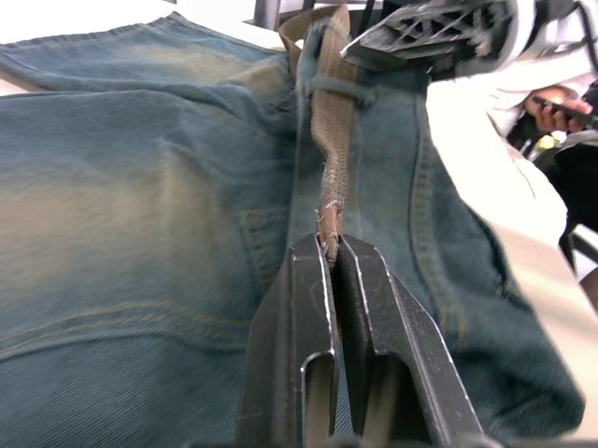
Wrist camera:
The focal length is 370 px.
Taking depth into account, what's the distance between pixel (35,321) and pixel (74,292) in centimetres?
=> 1.7 centimetres
Is pixel (107,180) less than 15 centimetres out from the lens?
=> nope
distance camera pixel (147,275)
Give it in centimetres.
=> 16.6 centimetres
